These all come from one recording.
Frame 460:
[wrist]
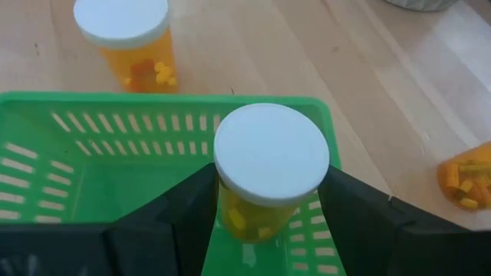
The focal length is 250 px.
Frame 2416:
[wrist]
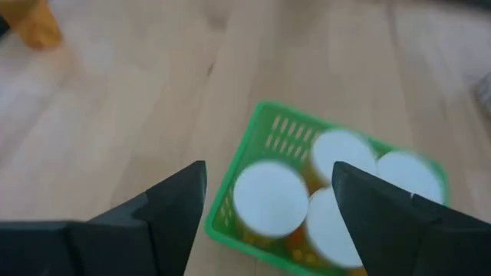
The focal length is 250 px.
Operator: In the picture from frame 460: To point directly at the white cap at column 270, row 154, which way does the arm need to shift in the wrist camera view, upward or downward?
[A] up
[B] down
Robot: [A]
